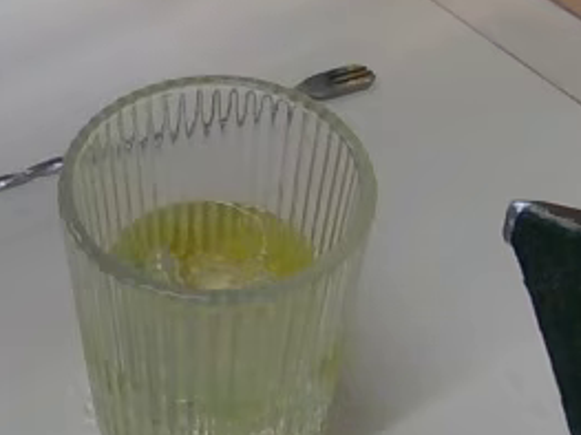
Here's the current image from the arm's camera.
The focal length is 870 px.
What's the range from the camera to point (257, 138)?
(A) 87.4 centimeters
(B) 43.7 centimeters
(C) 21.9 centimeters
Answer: C
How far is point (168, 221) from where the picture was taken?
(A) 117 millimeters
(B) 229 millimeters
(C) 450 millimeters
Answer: B
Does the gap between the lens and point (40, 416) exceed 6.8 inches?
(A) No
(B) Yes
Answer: B
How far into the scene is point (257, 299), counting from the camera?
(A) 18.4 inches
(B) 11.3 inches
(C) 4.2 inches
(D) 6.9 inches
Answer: D
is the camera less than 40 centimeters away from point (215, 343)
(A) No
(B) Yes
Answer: B
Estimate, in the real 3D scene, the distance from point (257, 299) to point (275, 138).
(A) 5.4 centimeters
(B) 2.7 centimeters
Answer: A
